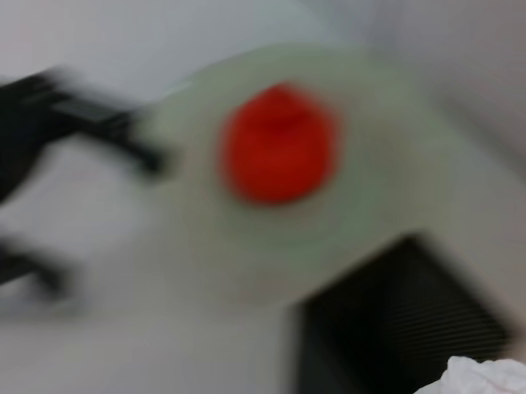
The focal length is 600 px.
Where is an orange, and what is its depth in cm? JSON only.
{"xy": [280, 142], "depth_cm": 41.6}
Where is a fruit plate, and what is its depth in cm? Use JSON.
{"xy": [392, 113], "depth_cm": 47.5}
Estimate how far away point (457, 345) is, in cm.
25.8
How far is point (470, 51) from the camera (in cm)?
48.3
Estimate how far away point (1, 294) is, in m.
0.372
